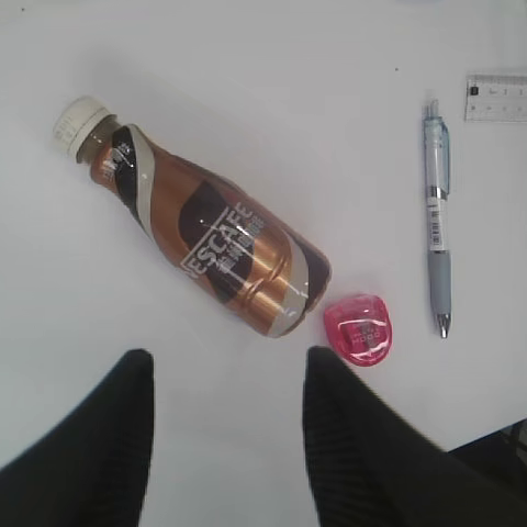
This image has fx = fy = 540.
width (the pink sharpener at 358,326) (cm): 3.9
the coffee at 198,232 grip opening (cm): 4.9
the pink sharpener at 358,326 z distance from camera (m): 0.327
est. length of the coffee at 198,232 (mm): 165
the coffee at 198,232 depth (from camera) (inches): 10.8
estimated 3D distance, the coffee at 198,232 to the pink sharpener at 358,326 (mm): 121
